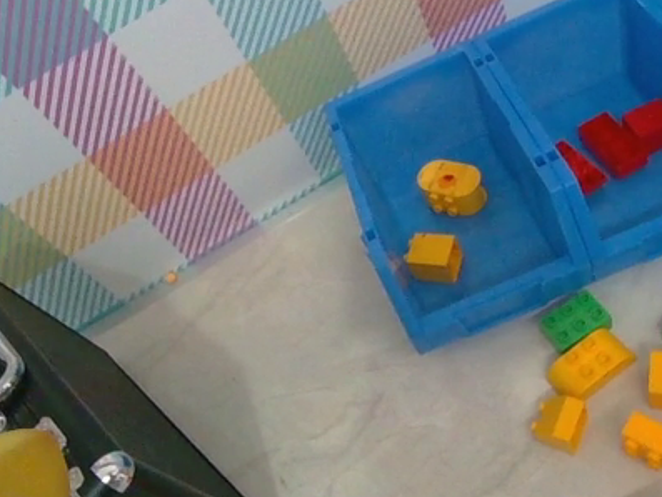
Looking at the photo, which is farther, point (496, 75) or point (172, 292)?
point (172, 292)

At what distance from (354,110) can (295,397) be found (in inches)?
10.53

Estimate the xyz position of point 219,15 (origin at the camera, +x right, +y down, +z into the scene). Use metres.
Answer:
(-0.098, -0.206, 0.578)

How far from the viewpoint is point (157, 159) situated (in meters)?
0.656

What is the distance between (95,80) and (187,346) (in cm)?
26.8

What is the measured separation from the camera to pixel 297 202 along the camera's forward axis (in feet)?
2.410

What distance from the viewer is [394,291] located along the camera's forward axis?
504 mm

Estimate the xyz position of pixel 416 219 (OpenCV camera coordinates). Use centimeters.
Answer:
(8.5, -2.9, 64.6)

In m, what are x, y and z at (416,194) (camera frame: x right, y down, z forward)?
(0.087, -0.055, 0.661)

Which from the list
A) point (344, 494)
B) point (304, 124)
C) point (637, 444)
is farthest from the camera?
point (304, 124)

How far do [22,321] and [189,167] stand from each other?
0.242 m

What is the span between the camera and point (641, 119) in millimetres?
564

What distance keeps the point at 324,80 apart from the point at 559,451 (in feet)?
1.340

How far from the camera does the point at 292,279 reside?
672 mm

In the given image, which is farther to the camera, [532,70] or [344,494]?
[532,70]

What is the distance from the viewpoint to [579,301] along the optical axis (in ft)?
1.681

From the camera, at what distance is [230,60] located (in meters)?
0.612

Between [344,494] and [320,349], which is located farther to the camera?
[320,349]

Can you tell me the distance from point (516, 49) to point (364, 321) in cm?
29.3

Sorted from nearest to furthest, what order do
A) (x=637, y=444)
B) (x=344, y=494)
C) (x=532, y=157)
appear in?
(x=637, y=444) → (x=532, y=157) → (x=344, y=494)

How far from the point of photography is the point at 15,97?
0.567 metres

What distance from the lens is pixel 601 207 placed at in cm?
56.8

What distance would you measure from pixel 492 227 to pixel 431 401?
0.567ft
